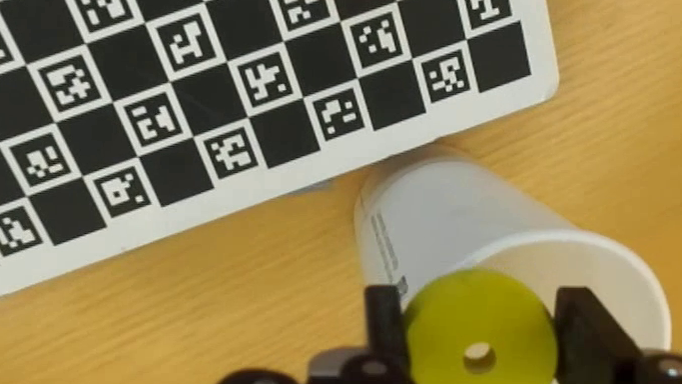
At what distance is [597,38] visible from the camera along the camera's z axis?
11.05 inches

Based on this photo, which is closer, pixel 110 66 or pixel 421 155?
pixel 110 66

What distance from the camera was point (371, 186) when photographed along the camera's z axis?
279 mm

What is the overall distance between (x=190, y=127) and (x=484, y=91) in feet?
0.339

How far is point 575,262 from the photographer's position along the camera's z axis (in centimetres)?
20.3

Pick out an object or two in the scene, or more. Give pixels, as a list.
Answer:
- yellow ring (480, 314)

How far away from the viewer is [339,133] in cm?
25.8

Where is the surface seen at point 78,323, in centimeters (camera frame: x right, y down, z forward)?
(-10.6, 5.3, 29.3)

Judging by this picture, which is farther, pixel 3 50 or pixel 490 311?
pixel 3 50

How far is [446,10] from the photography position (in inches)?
9.84

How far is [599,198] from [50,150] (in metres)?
0.218

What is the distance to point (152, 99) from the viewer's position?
244mm

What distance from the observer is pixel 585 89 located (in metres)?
0.289

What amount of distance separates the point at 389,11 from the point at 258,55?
0.151 feet

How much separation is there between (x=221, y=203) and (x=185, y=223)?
15 millimetres

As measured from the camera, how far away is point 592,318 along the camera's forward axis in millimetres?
148

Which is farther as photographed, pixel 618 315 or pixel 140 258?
pixel 140 258

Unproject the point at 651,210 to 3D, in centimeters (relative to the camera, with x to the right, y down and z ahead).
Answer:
(13.6, 0.8, 31.9)
